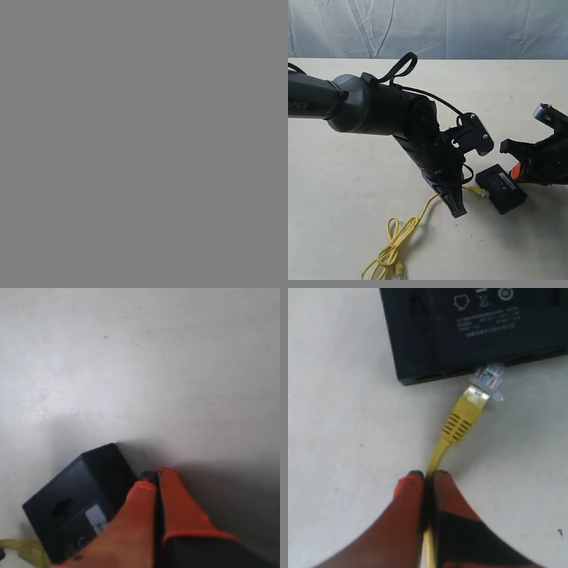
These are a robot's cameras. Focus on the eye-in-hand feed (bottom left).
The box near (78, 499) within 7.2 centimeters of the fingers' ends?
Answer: Yep.
